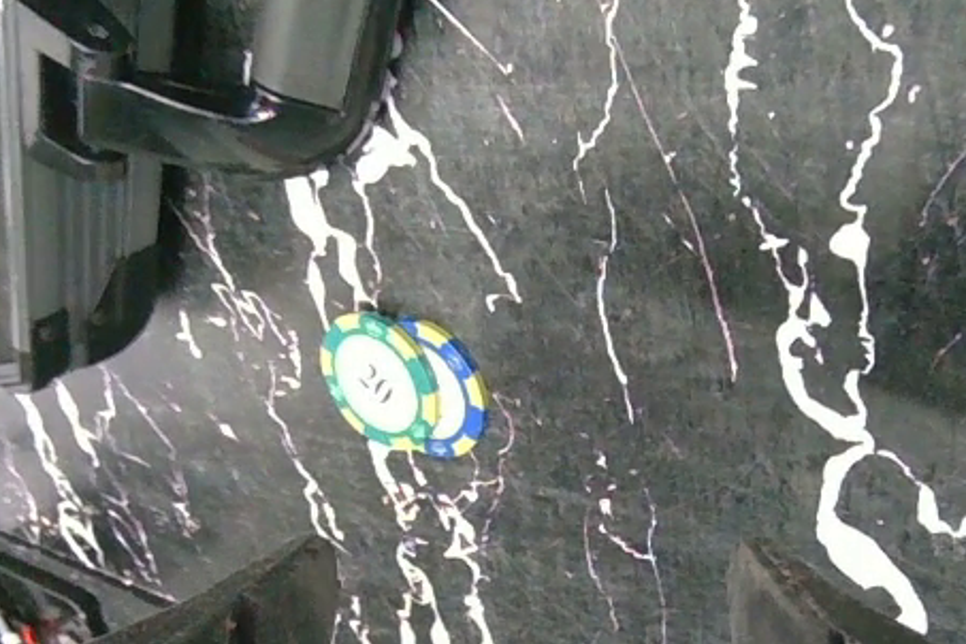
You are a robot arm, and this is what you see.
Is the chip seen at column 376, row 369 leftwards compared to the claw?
yes
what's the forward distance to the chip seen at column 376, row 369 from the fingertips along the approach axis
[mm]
91 millimetres along the approach axis.
